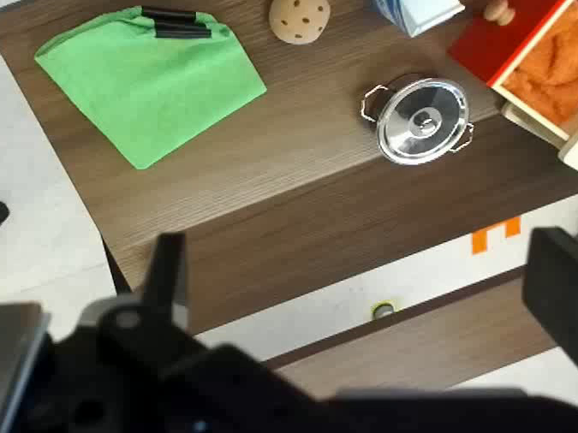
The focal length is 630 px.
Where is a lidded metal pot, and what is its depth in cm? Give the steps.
Pixel: (424, 124)
Opposite edges: (375, 133), (467, 100)
Size in the image = √((467 - 375)² + (133 - 100)²) = 98 px
Actual size ≈ 9.4 cm
Distance from the camera = focal length × actual size / size in the image = 630 × 9.4 / 98 = 60.4 cm
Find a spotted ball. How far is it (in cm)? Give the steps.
Pixel: (300, 14)
Opposite edges: (268, 7), (328, 22)
Size in the image = √((328 - 268)² + (22 - 7)²) = 62 px
Actual size ≈ 5.1 cm
Distance from the camera = focal length × actual size / size in the image = 630 × 5.1 / 62 = 51.8 cm
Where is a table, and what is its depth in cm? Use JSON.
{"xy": [288, 209], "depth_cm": 69.1}
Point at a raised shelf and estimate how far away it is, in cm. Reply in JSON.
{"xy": [433, 349], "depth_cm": 83.3}
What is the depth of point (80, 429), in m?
0.114
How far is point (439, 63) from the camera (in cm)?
63.1
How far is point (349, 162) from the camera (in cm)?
67.6
